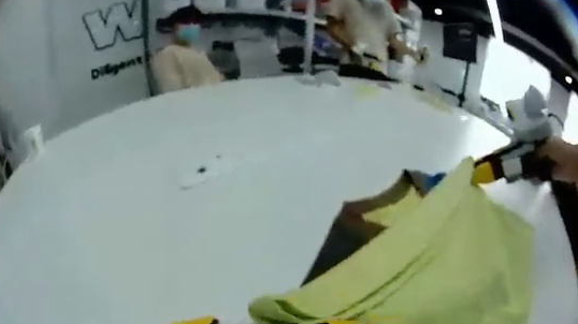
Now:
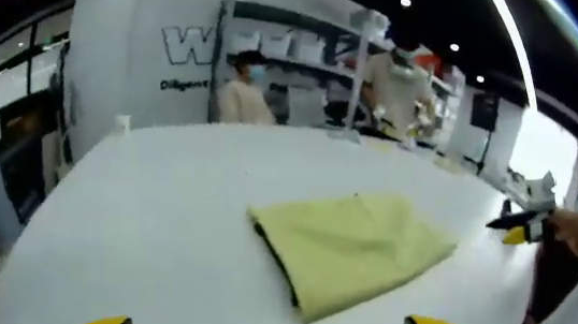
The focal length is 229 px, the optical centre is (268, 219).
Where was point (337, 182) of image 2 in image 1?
[359, 151]
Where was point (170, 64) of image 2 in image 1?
[97, 51]
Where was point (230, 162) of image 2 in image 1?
[172, 152]
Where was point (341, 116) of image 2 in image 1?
[297, 62]
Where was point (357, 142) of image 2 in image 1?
[336, 84]
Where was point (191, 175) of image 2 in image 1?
[107, 202]
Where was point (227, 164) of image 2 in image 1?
[167, 158]
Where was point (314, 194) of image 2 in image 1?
[342, 187]
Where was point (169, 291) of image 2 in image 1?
out of view
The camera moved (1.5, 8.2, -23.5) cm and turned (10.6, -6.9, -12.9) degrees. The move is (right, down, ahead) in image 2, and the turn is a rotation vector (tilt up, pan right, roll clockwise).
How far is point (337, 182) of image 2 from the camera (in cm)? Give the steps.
Match in image 1: (359, 151)
Lens distortion: too large to triangulate
Estimated depth ≈ 53.6 cm
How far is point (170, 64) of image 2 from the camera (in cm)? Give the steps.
Match in image 1: (97, 51)
Lens distortion: too large to triangulate
Estimated depth ≈ 190.7 cm
